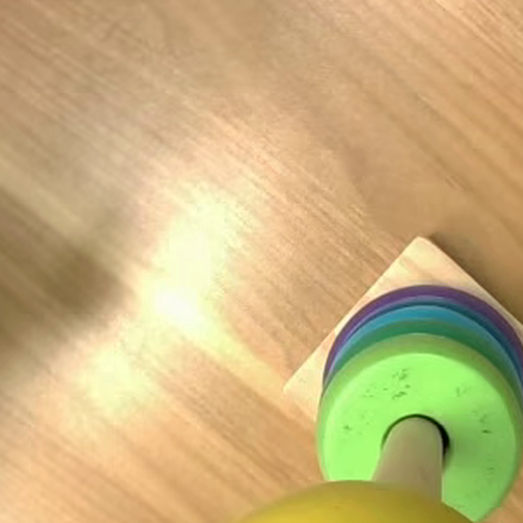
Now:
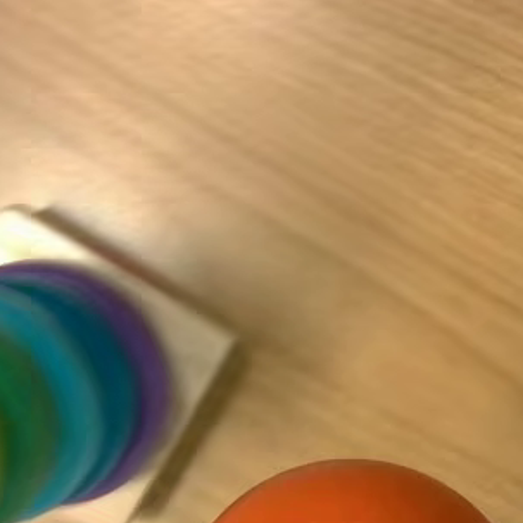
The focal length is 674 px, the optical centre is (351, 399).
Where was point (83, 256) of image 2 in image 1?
[477, 288]
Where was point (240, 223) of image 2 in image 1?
out of view
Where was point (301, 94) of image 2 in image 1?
out of view
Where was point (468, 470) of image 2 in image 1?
out of view
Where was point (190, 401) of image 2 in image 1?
out of view
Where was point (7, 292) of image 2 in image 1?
[473, 321]
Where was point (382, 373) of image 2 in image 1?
out of view
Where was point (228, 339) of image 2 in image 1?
out of view
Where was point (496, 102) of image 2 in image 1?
out of view
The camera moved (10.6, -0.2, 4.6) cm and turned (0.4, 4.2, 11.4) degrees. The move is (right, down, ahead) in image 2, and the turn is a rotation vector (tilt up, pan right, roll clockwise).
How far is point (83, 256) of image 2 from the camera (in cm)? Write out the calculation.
Match in image 1: (477, 288)
Lens distortion: small
Corrected for the turn = (477, 288) rotated by (-0.4, -4.2, -11.4) degrees = (403, 276)
Shift in x = 403 - 83 = 320 px
Pixels from centre = 403 - 351 = 52 px
Depth = (focal length × move right - pixels from centre × move ahead) / shift = (674 × 10.6 - 52 × 4.6) / 320 = (7144.4 - 239.2) / 320 = 6905.2 / 320 = 21.6 cm
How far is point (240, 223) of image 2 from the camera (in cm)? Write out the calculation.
Match in image 1: out of view, so can't triangulate
Estimated depth ≈ 23.1 cm
